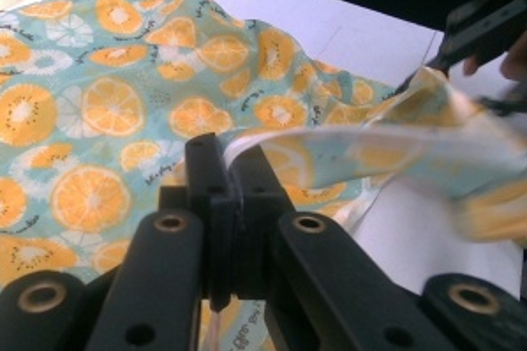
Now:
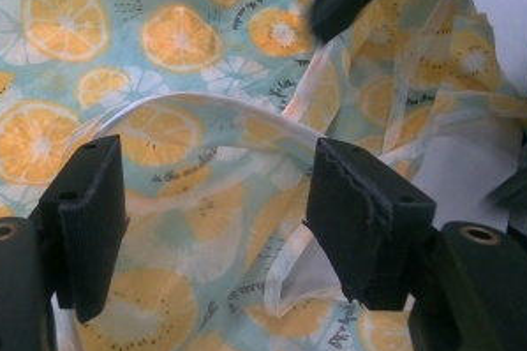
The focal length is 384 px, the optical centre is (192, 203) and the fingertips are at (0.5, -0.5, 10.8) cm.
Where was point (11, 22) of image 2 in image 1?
[73, 107]
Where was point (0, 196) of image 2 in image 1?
[64, 240]
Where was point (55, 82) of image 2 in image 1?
[104, 151]
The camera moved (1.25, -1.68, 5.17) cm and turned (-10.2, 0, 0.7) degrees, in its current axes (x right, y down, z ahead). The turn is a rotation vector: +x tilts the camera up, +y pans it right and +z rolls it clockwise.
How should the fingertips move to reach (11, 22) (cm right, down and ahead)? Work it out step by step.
Match in image 1: (73, 107)
Lens distortion: small
Without the rotation = (73, 107) rotated by (10.2, 0, -0.7) degrees = (64, 32)
Parallax in x = 64 − 11 = 53 px
Pixels from centre = 64 − 192 = -128 px
Depth = (focal length × move right − pixels from centre × move ahead) ÷ parallax = (384 × 1.25 − (-128) × 5.17) ÷ 53 = (480 − (-661.76)) ÷ 53 = 1141.76 ÷ 53 = 21.5 cm
Right of the camera ≈ -10.2 cm
Down from the camera ≈ -10.3 cm
Offset = (right, down, depth) − fingertips = (-10.2, -10.3, 21.5) − (0.5, -0.5, 10.8) = (-10.7, -9.8, 10.7) cm
Between the fingers? no
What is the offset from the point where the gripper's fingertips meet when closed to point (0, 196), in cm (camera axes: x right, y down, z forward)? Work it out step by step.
Match in image 1: (64, 240)
Lens distortion: small
Without the rotation = (64, 240) rotated by (10.2, 0, -0.7) degrees = (64, 173)
Parallax in x = 64 − 0 = 64 px
Pixels from centre = 64 − 192 = -128 px
Depth = (focal length × move right − pixels from centre × move ahead) ÷ parallax = (384 × 1.25 − (-128) × 5.17) ÷ 64 = (480 − (-661.76)) ÷ 64 = 1141.76 ÷ 64 = 17.8 cm
Right of the camera = (x − centre x) × depth ÷ focal length = (0 − 192) × 17.8 ÷ 384 = -8.9 cm
Down from the camera = (y − centre y) × depth ÷ focal length = (196 − 203) × 17.8 ÷ 384 = -0.3 cm
Offset = (right, down, depth) − fingertips = (-8.9, -0.3, 17.8) − (0.5, -0.5, 10.8) = (-9.4, 0.2, 7.0) cm
Between the fingers? no
